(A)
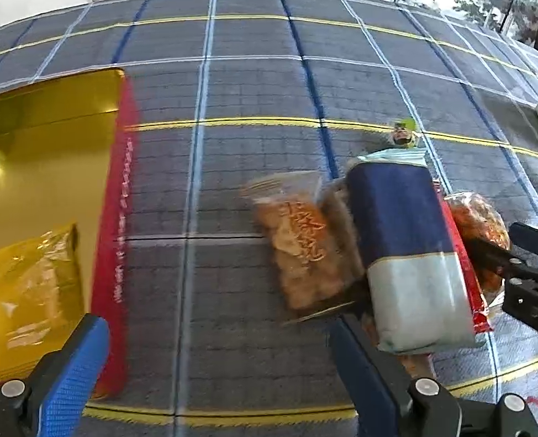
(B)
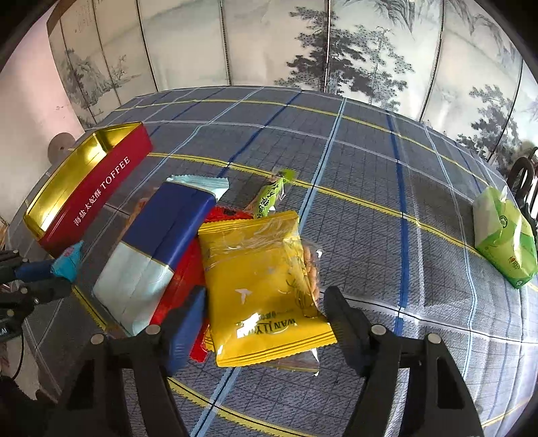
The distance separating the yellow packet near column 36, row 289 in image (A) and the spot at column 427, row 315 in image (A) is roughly 21 cm.
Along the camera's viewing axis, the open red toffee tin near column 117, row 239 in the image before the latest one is 17 cm out.
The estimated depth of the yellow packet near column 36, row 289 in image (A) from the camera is 16 cm.
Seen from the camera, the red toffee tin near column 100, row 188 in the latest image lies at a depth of 20 cm.
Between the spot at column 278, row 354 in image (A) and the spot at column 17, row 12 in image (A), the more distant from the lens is the spot at column 17, row 12 in image (A).
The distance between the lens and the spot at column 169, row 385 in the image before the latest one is 16 cm.
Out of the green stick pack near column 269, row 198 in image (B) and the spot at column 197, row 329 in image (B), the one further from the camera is the green stick pack near column 269, row 198 in image (B).
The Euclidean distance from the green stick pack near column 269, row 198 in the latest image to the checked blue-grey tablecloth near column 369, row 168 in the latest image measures 15 cm.
